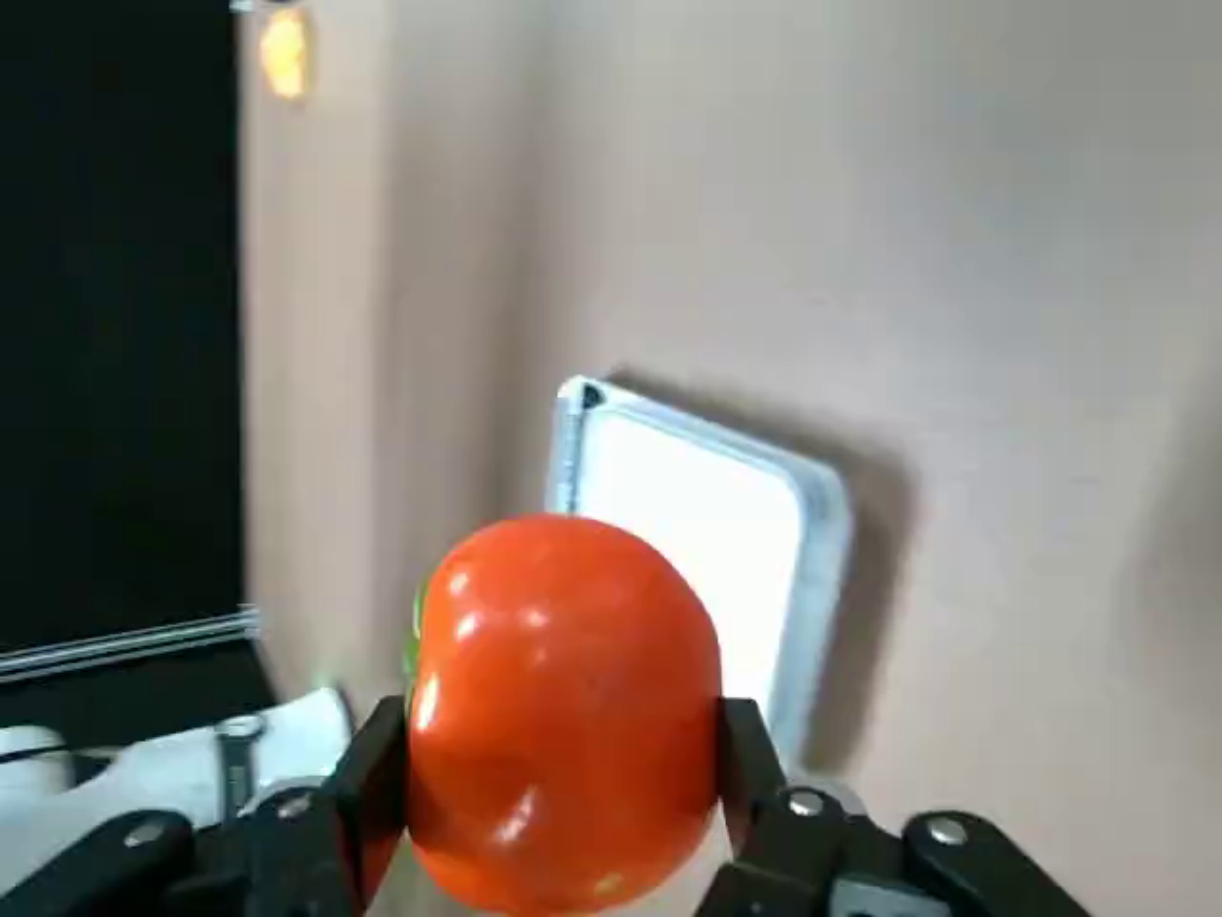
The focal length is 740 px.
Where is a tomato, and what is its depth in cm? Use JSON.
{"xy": [564, 709], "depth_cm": 12.0}
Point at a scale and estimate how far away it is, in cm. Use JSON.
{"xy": [705, 533], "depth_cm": 30.9}
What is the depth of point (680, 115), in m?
0.35
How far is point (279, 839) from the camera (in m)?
0.10
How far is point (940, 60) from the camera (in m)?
0.25
